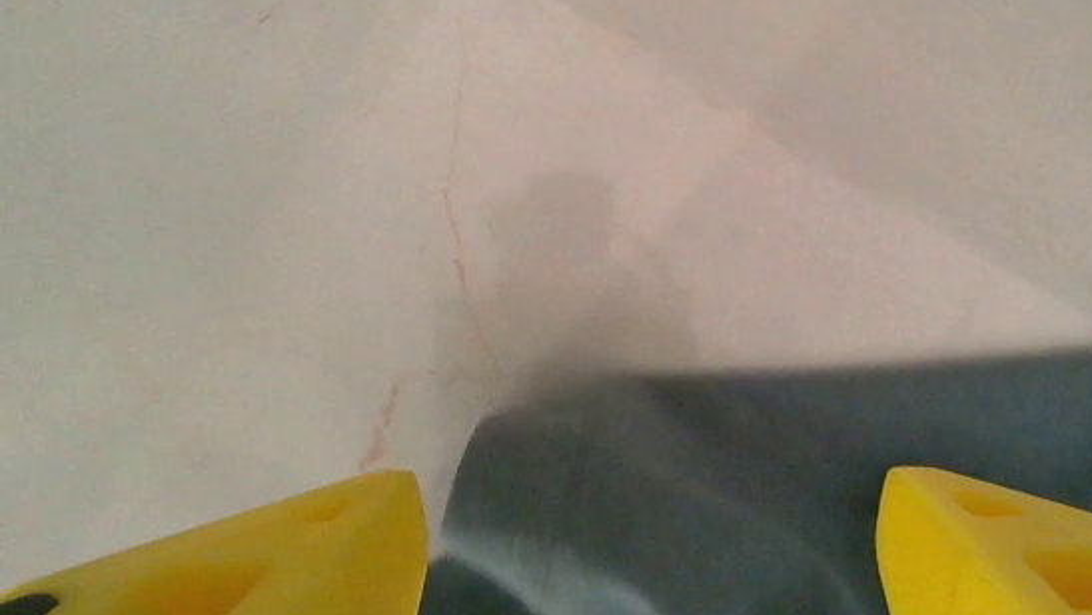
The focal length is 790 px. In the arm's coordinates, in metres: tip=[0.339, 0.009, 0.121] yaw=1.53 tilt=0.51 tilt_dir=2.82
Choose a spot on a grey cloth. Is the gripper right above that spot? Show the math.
Grey cloth: pixel (659, 536)
Going straight down, the gripper lands at: (591, 374)
Gap right in the picture ≈ 0.012 m
Gap up in the picture ≈ -0.034 m
Picture right, in the arm's axes = (cos(yaw), sin(yaw)) = (cos(1.53), sin(1.53)) = (0.041, 0.999)
Picture up, in the arm's axes = (-sin(yaw), cos(yaw)) = (-0.999, 0.041)
Move = gap right × picture right + gap up × picture up = 0.012 × (0.041, 0.999) + (-0.034) × (-0.999, 0.041) = (0.034, 0.011) m
Target = tip + move = (0.339, 0.009) + (0.034, 0.011) = (0.373, 0.020) m
Distance to move = √(0.034² + 0.011²) = 0.036 m
Lined up (within 0.02 m)? 0.036 ≥ 0.02, so no
